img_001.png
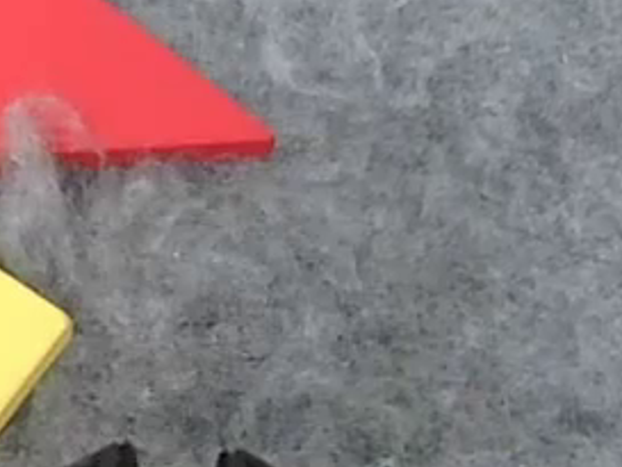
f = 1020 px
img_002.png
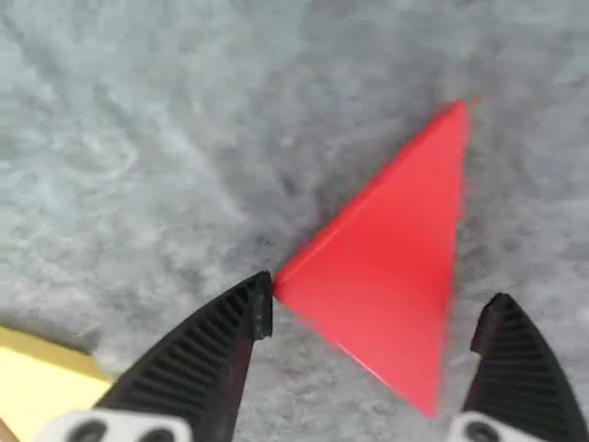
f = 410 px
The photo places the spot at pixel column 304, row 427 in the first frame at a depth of 162 millimeters.
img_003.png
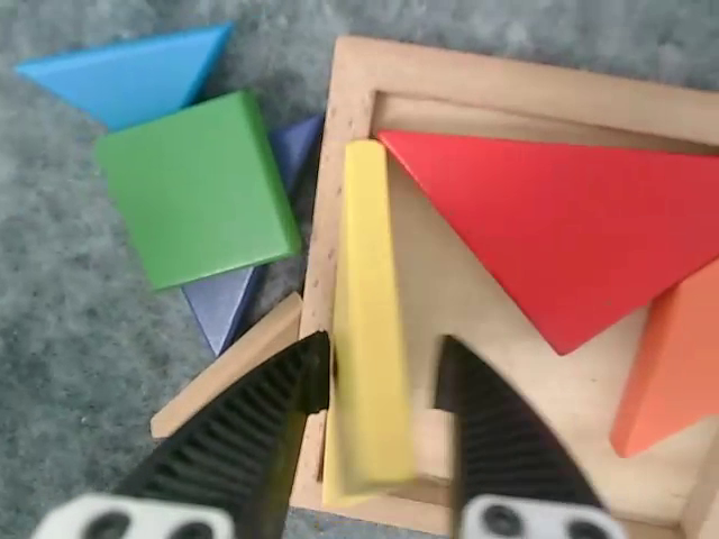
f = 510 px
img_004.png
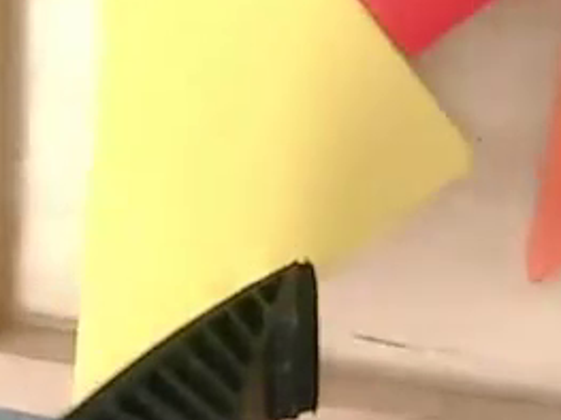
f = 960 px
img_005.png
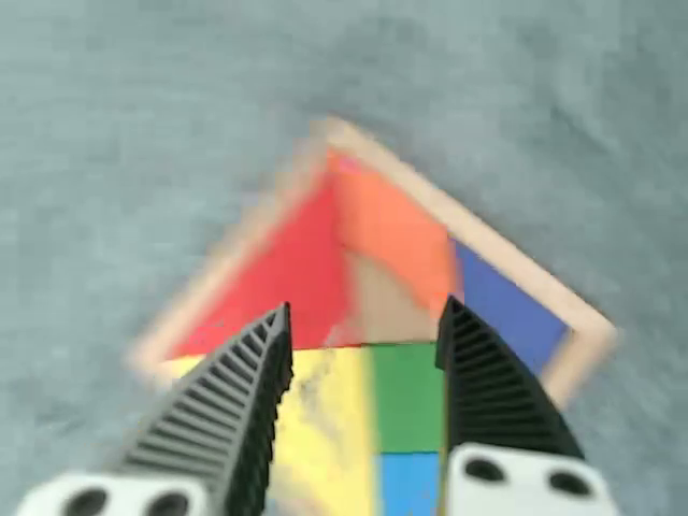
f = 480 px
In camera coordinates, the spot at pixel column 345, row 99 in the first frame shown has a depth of 186 millimeters.
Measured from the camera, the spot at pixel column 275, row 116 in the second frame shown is 107 millimeters away.
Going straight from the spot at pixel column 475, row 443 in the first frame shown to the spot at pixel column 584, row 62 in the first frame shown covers 77 millimeters.
